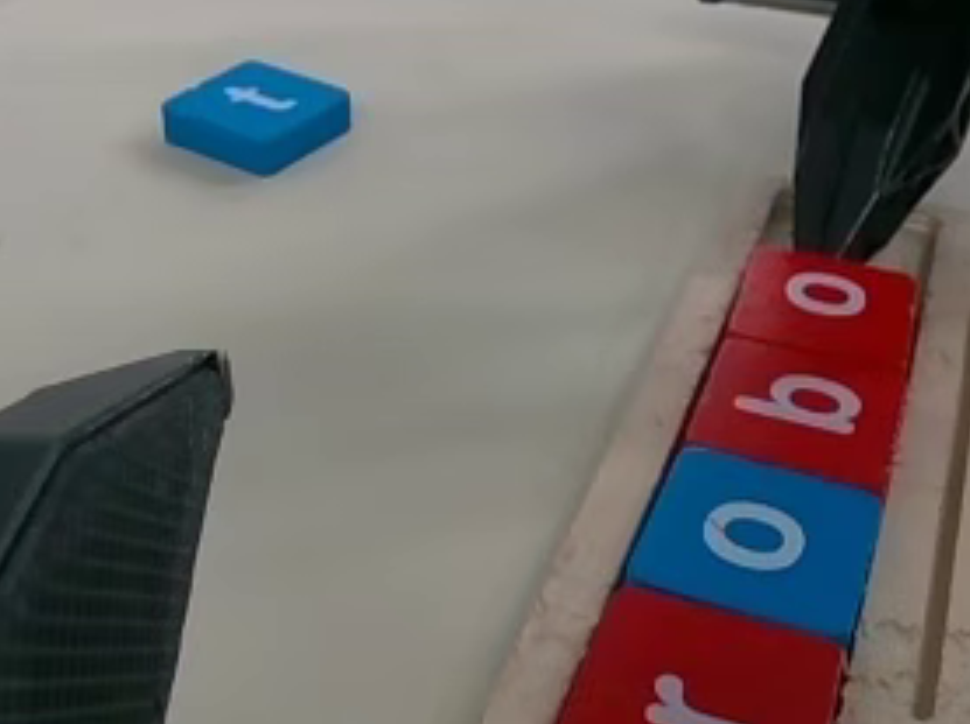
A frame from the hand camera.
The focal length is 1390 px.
Sliding the blue block at (253, 120) over to the red block at (695, 718) would move it in the image in this vertical direction: down.
toward the red block at (695, 718), the camera-relative depth direction for the blue block at (253, 120): closer
Which way the blue block at (253, 120) moves to reach the red block at (695, 718), left or right in the image: right.
